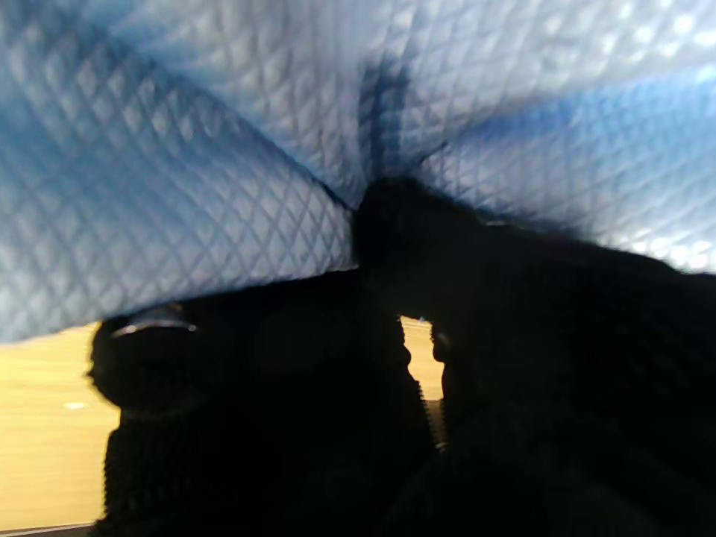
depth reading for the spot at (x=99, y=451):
21.1 cm
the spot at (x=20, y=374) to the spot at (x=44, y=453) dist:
9.6 cm
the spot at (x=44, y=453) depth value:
20.2 cm
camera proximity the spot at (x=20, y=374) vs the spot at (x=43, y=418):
The spot at (x=20, y=374)
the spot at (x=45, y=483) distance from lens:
24.5 cm
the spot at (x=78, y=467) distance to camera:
22.9 cm
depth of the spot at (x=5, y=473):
21.7 cm
